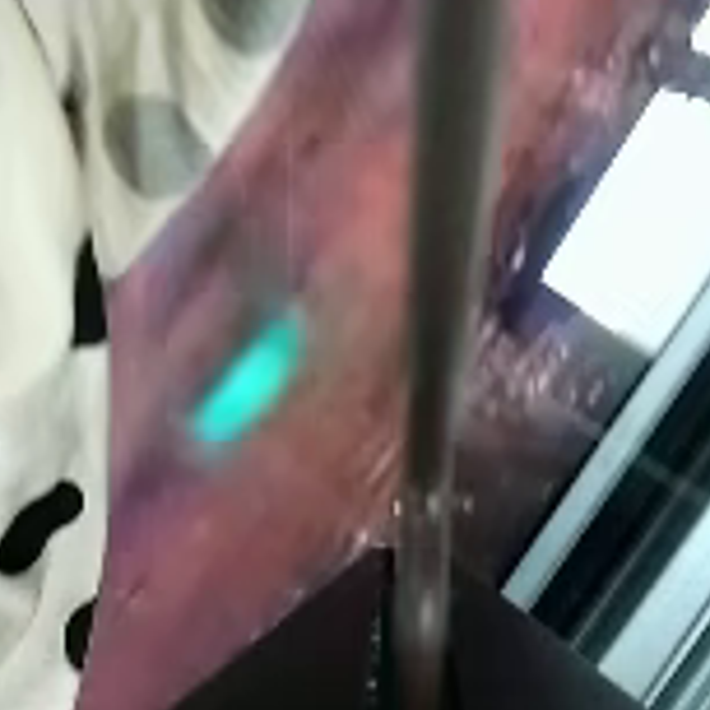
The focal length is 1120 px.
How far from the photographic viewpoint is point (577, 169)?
0.341 m

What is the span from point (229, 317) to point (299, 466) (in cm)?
5.0

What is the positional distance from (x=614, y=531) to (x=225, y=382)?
13.4 centimetres

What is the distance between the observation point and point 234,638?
0.341 meters

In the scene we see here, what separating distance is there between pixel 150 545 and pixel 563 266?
15.2cm

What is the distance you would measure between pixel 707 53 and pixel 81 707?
0.903ft

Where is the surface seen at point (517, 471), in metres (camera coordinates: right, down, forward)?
(0.051, 0.037, 0.350)

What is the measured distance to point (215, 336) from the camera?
1.072 ft

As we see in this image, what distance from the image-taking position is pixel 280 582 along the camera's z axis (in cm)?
34.1

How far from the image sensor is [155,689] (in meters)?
0.337

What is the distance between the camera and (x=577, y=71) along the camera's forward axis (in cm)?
33.7

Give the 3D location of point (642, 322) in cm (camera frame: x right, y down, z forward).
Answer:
(9.0, -1.0, 35.0)

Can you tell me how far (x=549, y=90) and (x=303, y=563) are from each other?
0.530 ft

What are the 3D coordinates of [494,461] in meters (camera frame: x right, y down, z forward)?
(0.044, 0.033, 0.349)

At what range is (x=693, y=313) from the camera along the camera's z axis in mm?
352

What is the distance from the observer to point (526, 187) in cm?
33.9

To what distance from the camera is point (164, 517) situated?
333 millimetres
